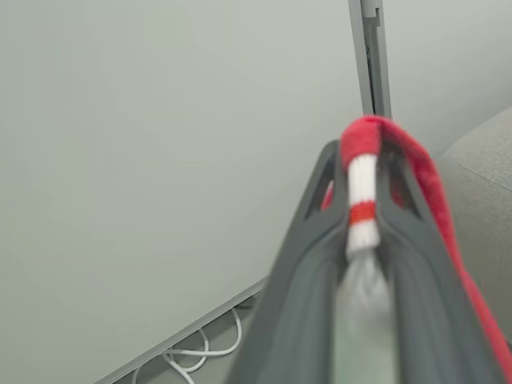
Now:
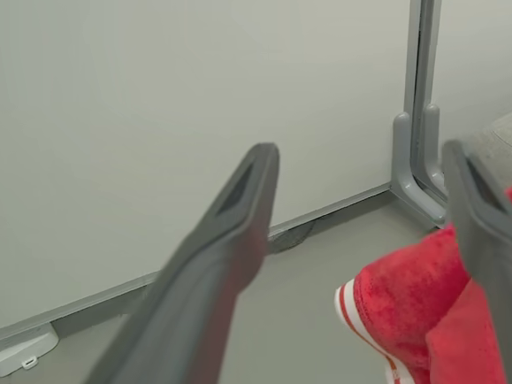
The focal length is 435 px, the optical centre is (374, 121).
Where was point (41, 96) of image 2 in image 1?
out of view
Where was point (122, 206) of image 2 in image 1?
[88, 297]
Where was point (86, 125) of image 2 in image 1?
[34, 225]
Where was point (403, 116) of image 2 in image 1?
hidden
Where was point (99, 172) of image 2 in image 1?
[57, 268]
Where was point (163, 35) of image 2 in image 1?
[99, 120]
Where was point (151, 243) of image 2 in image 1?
[127, 327]
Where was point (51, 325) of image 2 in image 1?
out of view
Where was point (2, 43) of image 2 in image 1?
out of view
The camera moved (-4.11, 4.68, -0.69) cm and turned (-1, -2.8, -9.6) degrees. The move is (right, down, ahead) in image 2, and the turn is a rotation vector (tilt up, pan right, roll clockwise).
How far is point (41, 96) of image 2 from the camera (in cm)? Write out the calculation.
Same point in image 1: out of view, so can't triangulate
Depth ~ 53.5 cm
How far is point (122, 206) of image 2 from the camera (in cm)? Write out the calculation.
Same point in image 1: (88, 297)
Lens distortion: too large to triangulate
Depth ~ 65.0 cm
